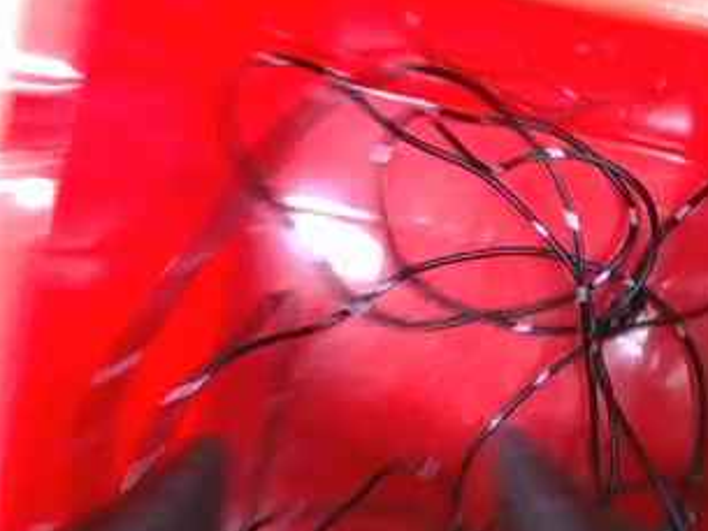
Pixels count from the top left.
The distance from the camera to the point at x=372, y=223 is 7.0 inches.
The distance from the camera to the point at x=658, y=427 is 6.8 inches.
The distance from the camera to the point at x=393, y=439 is 7.0 inches.
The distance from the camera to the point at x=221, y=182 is 6.7 inches.
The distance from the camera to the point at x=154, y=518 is 4.0 inches.
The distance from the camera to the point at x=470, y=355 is 7.0 inches.
